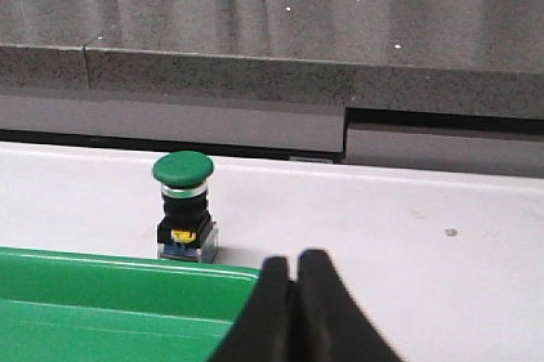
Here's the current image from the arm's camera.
Query: In the gripper frame, what is the left/right and up/down move toward the green tray at [17, 349]?
Result: left: 0.156m and down: 0.169m
Query: how far are the fingertips from the green button at [181, 169]?
Result: ~0.285m
Query: Depth of the green tray at [17, 349] from the viewer?
Result: ~0.356m
